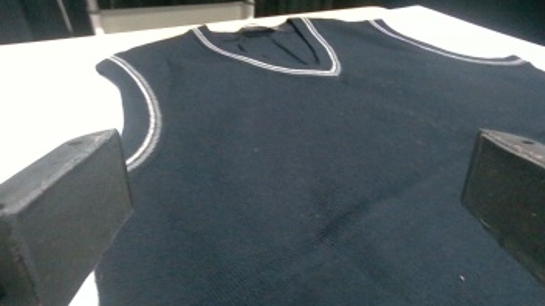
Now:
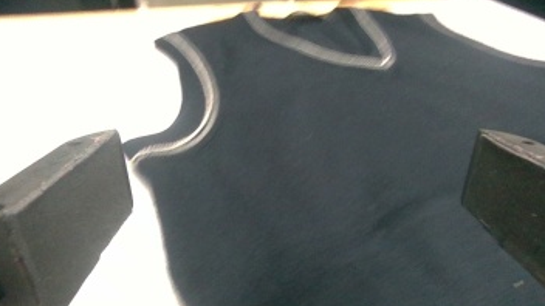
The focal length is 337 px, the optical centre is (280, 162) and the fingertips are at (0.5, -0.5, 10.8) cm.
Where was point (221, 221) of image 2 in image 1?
[160, 243]
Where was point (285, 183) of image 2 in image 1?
[230, 198]
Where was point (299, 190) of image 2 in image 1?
[244, 204]
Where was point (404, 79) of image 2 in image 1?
[354, 83]
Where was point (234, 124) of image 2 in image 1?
[179, 142]
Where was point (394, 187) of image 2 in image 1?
[341, 194]
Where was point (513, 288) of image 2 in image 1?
[457, 283]
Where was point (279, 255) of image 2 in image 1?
[220, 273]
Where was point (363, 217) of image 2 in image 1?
[309, 226]
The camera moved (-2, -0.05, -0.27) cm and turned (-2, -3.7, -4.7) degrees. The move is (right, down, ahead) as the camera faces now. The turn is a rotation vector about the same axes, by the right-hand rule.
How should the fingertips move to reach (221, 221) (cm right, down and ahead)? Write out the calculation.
Match in image 1: (160, 243)
Lens distortion: small
With the camera's turn undone = (160, 243) rotated by (2, 3.7, 4.7) degrees = (179, 220)
Shift in x = 179 − 221 = -42 px
Pixels from centre = 179 − 280 = -101 px
Depth = (focal length × move right − pixels from centre × move ahead) ÷ shift = (337 × (-2) − (-101) × (-0.27)) ÷ (-42) = (-674 − 27.27) ÷ (-42) = -701.27 ÷ (-42) = 16.7 cm
Right of the camera = (x − centre x) × depth ÷ focal length = (221 − 280) × 16.7 ÷ 337 = -2.9 cm
Down from the camera = (y − centre y) × depth ÷ focal length = (221 − 162) × 16.7 ÷ 337 = 2.9 cm
From the fingertips = (right, down, depth) − fingertips = (-2.9, 2.9, 16.7) − (0.5, -0.5, 10.8) = (-3.4, 3.4, 5.9) cm
Between the fingers? no
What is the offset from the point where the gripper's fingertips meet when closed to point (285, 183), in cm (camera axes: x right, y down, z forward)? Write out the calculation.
Match in image 1: (230, 198)
Lens distortion: small
With the camera's turn undone = (230, 198) rotated by (2, 3.7, 4.7) degrees = (250, 183)
Shift in x = 250 − 285 = -35 px
Pixels from centre = 250 − 280 = -30 px
Depth = (focal length × move right − pixels from centre × move ahead) ÷ shift = (337 × (-2) − (-30) × (-0.27)) ÷ (-35) = (-674 − 8.1) ÷ (-35) = -682.1 ÷ (-35) = 19.5 cm
Right of the camera = (x − centre x) × depth ÷ focal length = (285 − 280) × 19.5 ÷ 337 = 0.3 cm
Down from the camera = (y − centre y) × depth ÷ focal length = (183 − 162) × 19.5 ÷ 337 = 1.2 cm
From the fingertips = (right, down, depth) − fingertips = (0.3, 1.2, 19.5) − (0.5, -0.5, 10.8) = (-0.2, 1.7, 8.7) cm
Between the fingers? no
